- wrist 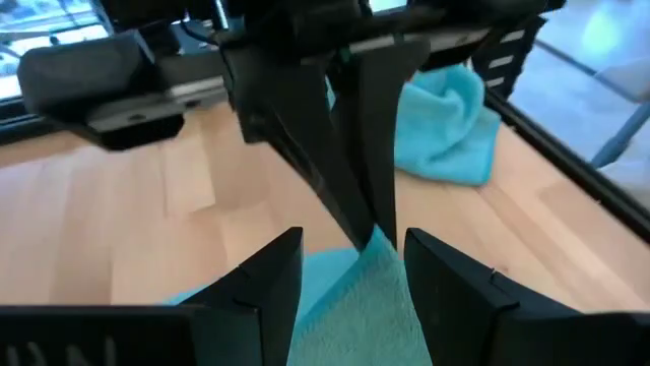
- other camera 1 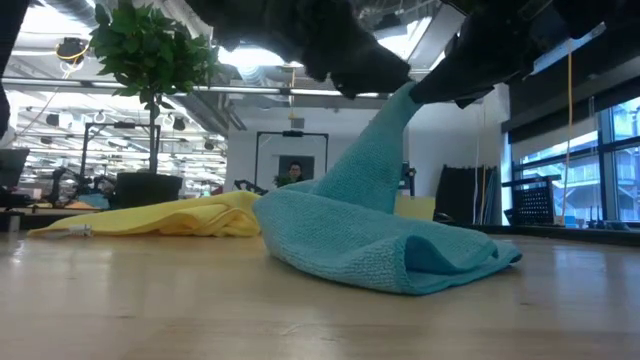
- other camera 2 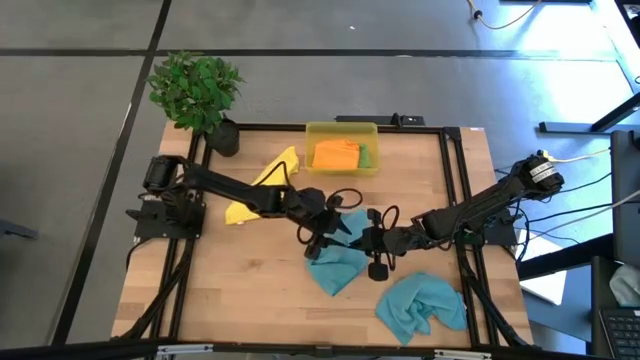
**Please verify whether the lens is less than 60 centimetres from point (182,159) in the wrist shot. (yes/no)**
Yes.

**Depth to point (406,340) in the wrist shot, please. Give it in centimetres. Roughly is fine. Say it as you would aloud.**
Twenty-three centimetres.

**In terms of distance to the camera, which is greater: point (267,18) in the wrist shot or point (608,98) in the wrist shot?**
Point (608,98) in the wrist shot.

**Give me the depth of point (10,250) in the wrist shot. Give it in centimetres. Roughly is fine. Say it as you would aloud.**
Twenty-nine centimetres.

